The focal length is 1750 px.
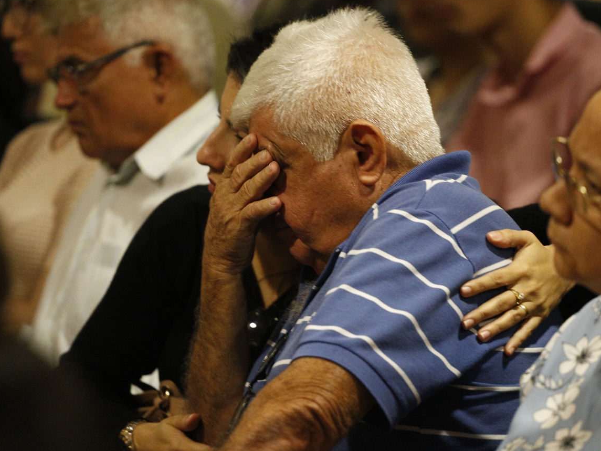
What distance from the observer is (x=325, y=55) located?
2.98m

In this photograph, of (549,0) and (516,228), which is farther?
(549,0)

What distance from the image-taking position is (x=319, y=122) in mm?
2927

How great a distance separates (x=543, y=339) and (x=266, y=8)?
389 centimetres

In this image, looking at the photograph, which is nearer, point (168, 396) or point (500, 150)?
point (168, 396)

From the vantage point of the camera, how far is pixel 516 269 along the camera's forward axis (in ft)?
9.16

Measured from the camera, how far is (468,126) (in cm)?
640

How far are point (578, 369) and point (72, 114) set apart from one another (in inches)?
111

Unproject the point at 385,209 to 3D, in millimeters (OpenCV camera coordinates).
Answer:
(135, -25, 2777)

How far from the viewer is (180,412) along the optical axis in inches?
136

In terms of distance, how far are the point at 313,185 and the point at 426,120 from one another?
0.77ft

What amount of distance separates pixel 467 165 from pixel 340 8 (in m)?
0.49

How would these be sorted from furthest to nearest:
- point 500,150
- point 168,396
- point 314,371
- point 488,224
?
1. point 500,150
2. point 168,396
3. point 488,224
4. point 314,371

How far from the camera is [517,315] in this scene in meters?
2.75

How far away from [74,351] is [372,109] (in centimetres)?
132

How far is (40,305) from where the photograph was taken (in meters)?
5.34

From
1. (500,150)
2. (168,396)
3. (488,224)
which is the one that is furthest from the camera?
(500,150)

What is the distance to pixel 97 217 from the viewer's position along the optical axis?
5011mm

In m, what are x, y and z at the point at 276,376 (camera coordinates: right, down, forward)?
(-0.03, 0.22, 2.59)

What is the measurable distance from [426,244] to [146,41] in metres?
2.47

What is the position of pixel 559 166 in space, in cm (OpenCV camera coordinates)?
(35, -8, 237)

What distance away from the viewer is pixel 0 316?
2096 millimetres

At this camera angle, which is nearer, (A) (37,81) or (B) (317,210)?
(B) (317,210)
